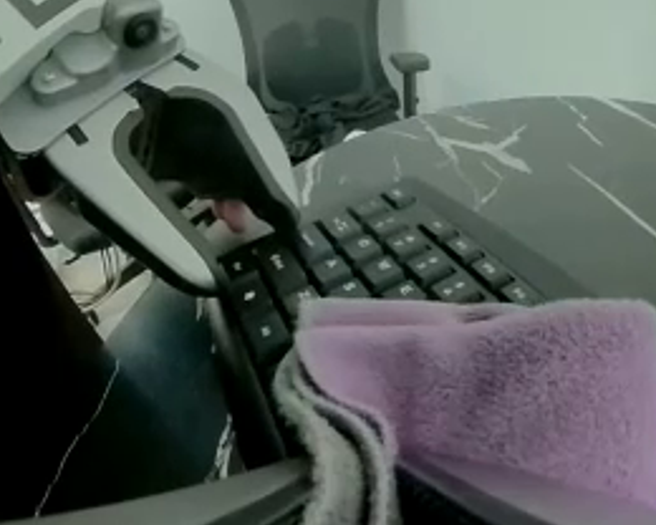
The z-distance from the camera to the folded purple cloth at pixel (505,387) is 100 mm.
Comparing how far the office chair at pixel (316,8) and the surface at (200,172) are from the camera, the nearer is the surface at (200,172).
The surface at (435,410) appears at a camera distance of 107 mm.
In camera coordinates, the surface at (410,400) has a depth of 112 mm.
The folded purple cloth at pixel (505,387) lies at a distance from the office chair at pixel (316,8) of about 1294 mm.
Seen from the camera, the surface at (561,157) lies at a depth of 270 mm.
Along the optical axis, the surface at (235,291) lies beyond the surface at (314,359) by 61 mm.
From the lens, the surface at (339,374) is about 121 mm away.
